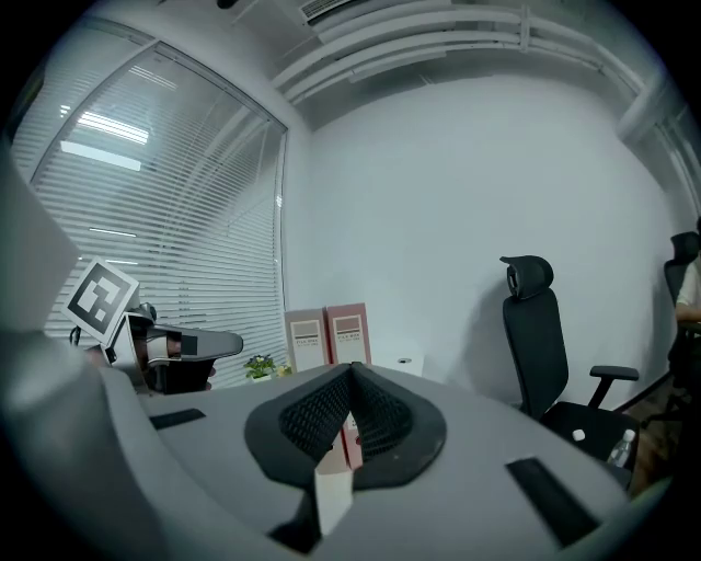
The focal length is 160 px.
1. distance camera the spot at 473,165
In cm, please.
roughly 68.9 cm
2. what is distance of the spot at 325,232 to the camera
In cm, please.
roughly 107.5 cm
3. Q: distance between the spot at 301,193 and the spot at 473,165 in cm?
roughly 108.2 cm
